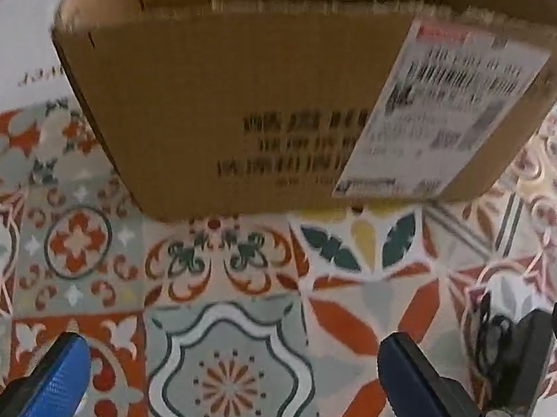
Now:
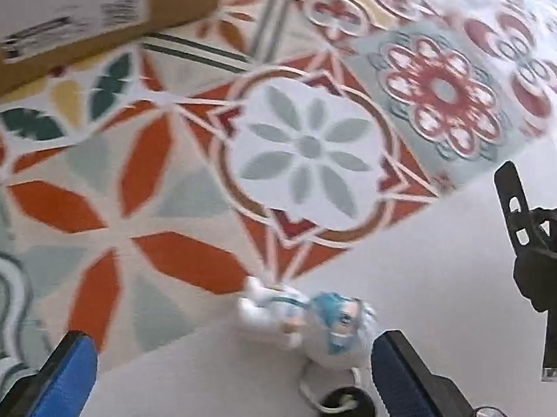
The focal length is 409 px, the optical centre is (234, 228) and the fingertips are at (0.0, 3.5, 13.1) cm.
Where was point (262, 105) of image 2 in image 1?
[497, 291]
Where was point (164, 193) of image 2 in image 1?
[427, 342]
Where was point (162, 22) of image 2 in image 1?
[443, 197]
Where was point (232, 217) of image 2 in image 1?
[465, 372]
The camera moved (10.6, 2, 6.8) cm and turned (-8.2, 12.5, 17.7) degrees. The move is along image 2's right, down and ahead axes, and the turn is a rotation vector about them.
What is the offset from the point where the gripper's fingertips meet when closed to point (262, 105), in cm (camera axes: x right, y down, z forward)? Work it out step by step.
Match in image 1: (497, 291)
Lens distortion: too large to triangulate
Depth ~ 19.0 cm
Right of the camera ~ 1.4 cm
Down from the camera ~ -5.9 cm
Offset = (right, down, depth) - fingertips = (1.4, -5.9, 19.0) - (0.0, 3.5, 13.1) = (1.4, -9.4, 5.9) cm
Would the fingertips close on that exact spot? no
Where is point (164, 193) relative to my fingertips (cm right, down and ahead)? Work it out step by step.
Match in image 1: (427, 342)
Lens distortion: too large to triangulate
Depth ~ 17.5 cm
Right of the camera = (x - centre x) * depth / focal length = (164 - 234) * 17.5 / 409 = -3.0 cm
Down from the camera = (y - centre y) * depth / focal length = (193 - 228) * 17.5 / 409 = -1.5 cm
Offset = (right, down, depth) - fingertips = (-3.0, -1.5, 17.5) - (0.0, 3.5, 13.1) = (-3.0, -5.0, 4.4) cm
Would the fingertips close on that exact spot? no
